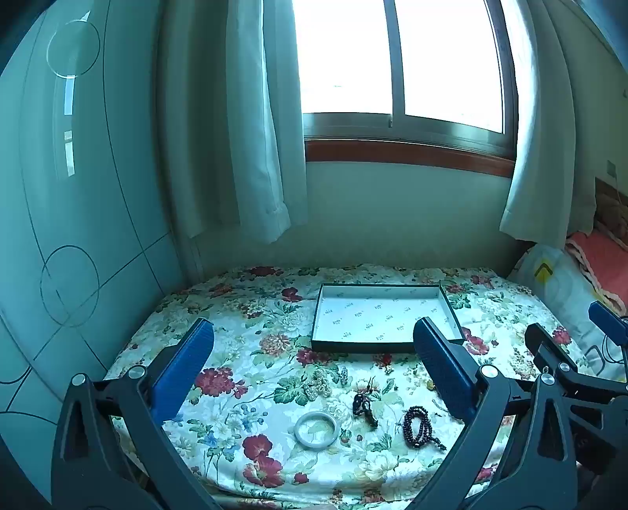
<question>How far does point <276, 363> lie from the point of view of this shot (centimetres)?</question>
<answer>44.4 centimetres</answer>
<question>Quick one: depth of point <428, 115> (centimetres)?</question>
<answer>72.8 centimetres</answer>
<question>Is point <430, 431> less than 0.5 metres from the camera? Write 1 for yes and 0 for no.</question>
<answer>1</answer>
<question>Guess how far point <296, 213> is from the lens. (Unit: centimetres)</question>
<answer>71.0 centimetres</answer>
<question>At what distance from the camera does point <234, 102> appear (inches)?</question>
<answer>18.5 inches</answer>
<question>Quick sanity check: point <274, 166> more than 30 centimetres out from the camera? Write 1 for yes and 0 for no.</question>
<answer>1</answer>
